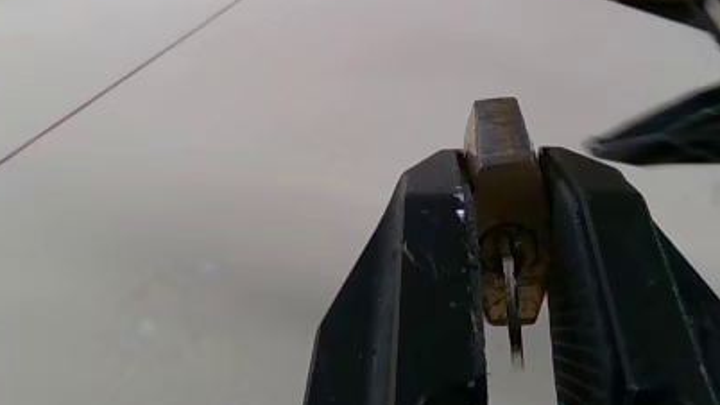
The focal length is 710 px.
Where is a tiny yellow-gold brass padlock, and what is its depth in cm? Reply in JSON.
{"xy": [504, 206], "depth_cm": 9.0}
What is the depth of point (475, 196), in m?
0.090
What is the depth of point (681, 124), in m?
0.172
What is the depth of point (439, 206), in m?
0.079
